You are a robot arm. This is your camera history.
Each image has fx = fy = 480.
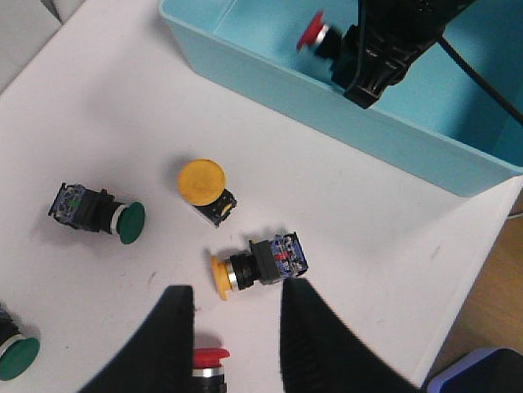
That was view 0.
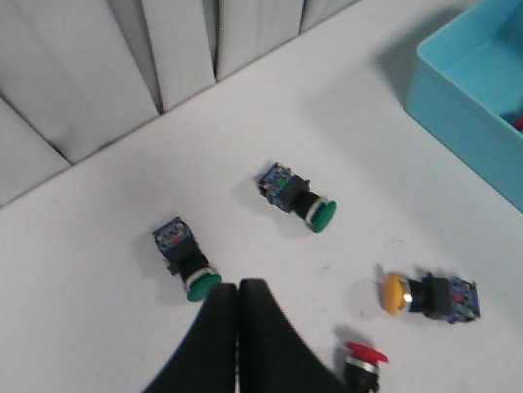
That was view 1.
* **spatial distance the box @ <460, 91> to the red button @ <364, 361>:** 25.9 centimetres
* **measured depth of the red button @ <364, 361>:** 43.6 centimetres
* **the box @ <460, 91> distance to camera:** 45.0 centimetres
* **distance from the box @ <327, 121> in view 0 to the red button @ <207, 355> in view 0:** 22.0 centimetres
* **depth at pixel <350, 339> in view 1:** 47.8 centimetres
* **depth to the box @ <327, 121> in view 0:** 43.0 centimetres
